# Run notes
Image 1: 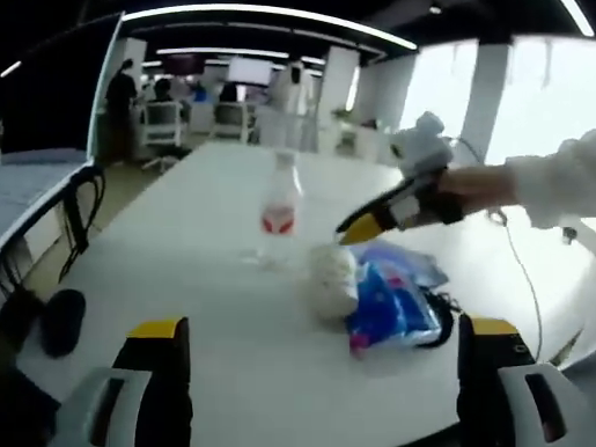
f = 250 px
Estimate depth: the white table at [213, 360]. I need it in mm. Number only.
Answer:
220
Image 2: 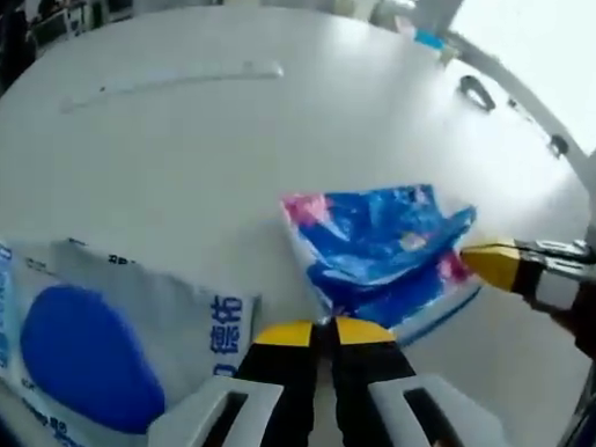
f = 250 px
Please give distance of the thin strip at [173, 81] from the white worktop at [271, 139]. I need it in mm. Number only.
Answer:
159
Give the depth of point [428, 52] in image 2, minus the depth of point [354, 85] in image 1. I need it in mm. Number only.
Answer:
-4362
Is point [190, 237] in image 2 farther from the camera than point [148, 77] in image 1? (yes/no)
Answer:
No
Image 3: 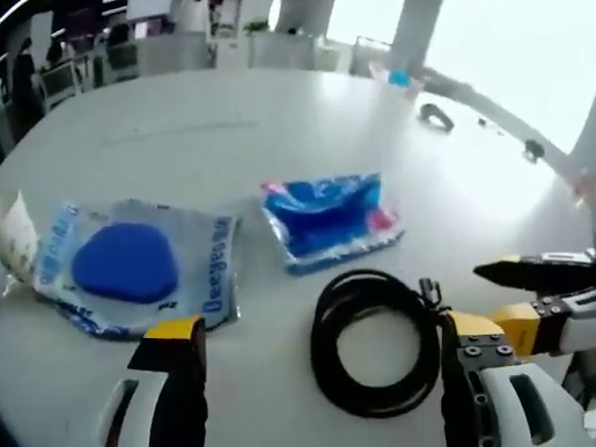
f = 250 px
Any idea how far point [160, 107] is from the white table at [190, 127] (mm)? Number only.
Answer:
170
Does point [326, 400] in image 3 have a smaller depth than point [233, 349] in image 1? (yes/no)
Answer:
Yes
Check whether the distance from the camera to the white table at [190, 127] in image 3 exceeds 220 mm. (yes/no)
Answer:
Yes
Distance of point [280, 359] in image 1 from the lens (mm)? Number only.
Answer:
239
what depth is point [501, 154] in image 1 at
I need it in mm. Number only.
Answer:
1968
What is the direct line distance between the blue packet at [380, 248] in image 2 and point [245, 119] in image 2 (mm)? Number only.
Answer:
158
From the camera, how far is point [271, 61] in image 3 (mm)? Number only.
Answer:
1258
